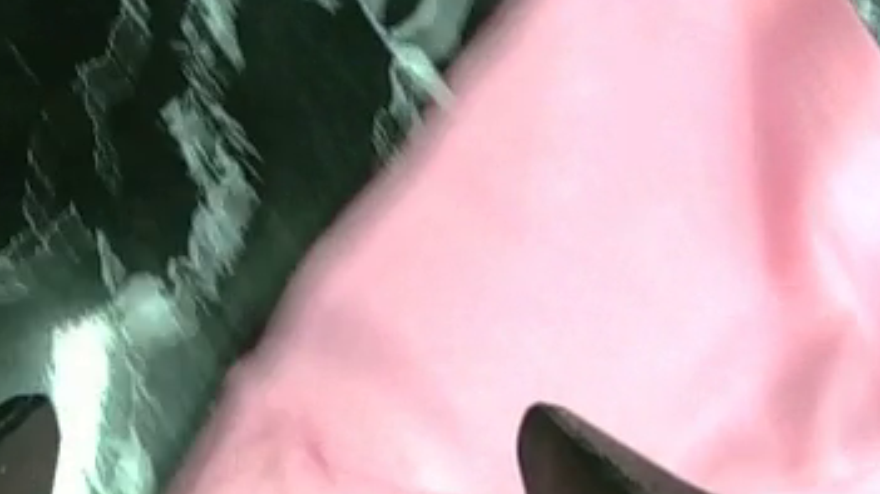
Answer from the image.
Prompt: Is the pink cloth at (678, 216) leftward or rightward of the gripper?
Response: Right.

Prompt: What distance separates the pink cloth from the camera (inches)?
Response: About 10.0 inches.

